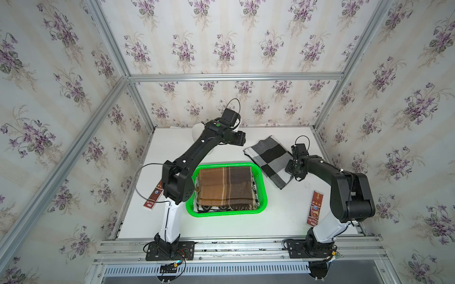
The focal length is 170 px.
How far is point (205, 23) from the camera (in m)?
0.801
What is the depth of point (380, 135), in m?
0.780
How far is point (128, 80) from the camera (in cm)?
94.4
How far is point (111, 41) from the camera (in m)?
0.804
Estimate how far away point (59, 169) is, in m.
0.562
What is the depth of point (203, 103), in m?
1.128
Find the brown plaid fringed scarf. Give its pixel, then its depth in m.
(233, 187), 0.841 m
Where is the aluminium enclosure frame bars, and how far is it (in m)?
(131, 78), 0.955 m
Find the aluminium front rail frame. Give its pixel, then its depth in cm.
(265, 256), 73.7 cm
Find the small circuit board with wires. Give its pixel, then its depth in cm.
(169, 268), 72.3 cm
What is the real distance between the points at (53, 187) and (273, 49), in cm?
105.1
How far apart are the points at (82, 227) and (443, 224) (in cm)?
126.8
